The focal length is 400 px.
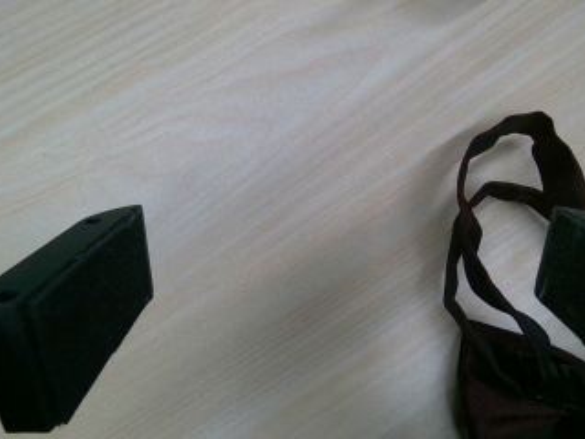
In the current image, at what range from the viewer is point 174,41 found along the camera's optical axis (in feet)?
0.576

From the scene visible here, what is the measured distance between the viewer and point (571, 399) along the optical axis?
0.444 ft

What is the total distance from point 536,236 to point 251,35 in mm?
147

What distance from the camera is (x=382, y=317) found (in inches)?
6.01

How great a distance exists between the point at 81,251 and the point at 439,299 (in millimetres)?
127

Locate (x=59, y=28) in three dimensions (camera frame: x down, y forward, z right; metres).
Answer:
(-0.084, 0.179, -0.102)

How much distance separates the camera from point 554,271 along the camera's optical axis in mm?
87

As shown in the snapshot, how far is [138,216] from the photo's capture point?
0.090 m

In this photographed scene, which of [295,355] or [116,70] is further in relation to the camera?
[116,70]

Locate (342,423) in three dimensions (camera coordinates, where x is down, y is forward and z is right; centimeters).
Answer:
(7.7, 14.8, 1.9)

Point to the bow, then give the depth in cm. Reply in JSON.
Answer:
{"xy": [514, 403], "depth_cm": 13.7}

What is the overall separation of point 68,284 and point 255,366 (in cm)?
10.0

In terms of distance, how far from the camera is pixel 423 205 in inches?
6.24

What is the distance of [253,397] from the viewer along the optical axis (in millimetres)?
151

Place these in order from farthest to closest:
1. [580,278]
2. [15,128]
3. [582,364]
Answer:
[15,128]
[582,364]
[580,278]

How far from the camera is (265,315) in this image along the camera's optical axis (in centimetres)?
15.6

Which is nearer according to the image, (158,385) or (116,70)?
(158,385)

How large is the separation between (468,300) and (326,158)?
8.1 centimetres
